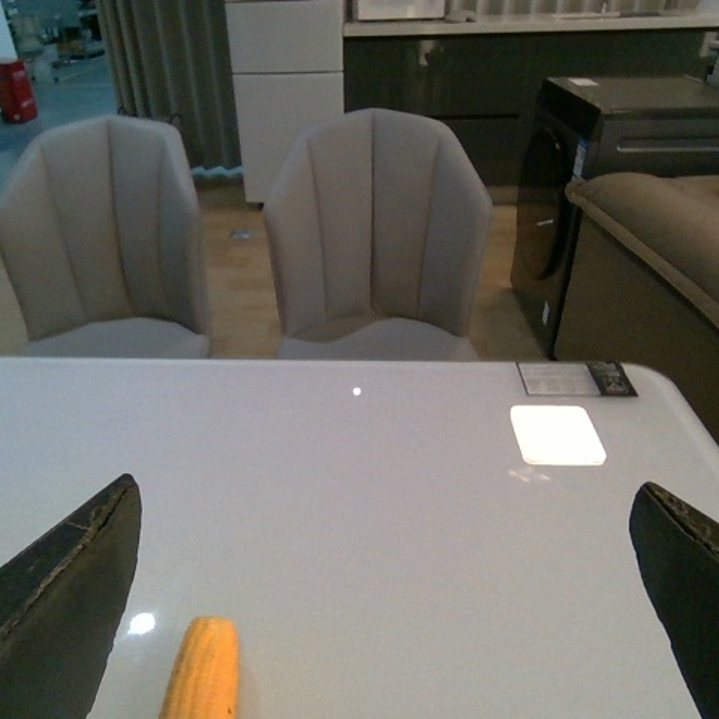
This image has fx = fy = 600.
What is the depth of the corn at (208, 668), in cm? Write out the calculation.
Physical span: about 4.0 cm
Edge pixels: (174, 667), (237, 669)
Span in pixels = sqrt((237 - 174)^2 + (669 - 667)^2) = 63 px
Depth = focal length * physical span / span in pixels = 600 * 4.0 / 63 = 38.1 cm
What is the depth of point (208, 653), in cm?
38.7
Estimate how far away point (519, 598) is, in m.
0.489
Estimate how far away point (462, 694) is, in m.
0.421
